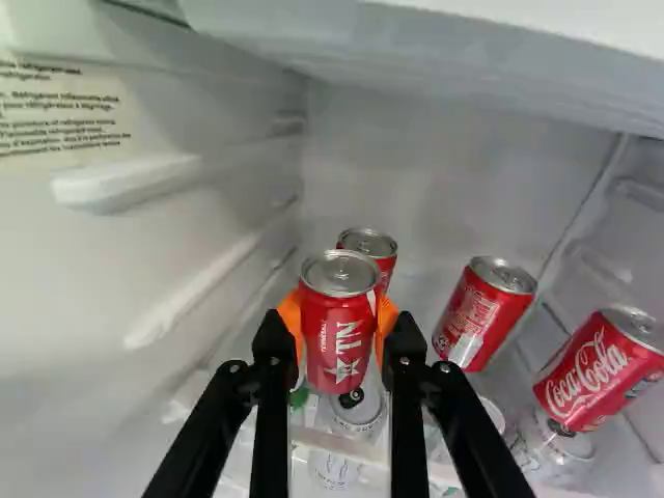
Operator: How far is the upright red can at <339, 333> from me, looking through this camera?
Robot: Its depth is about 16.2cm.
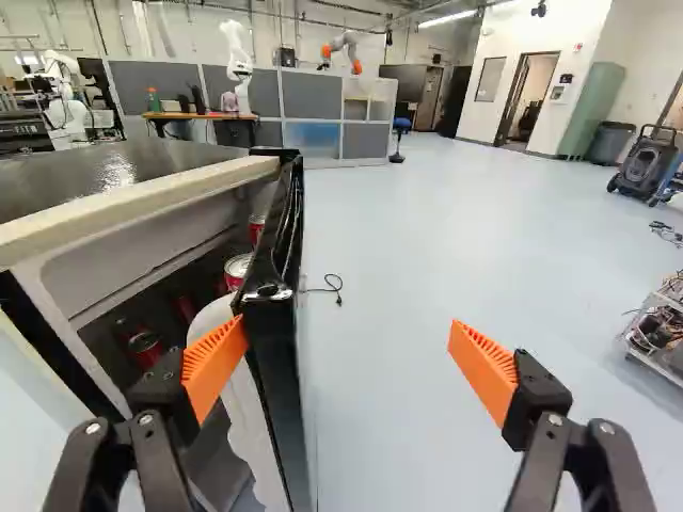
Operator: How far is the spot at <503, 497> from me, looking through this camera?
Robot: Its depth is about 70.2cm.
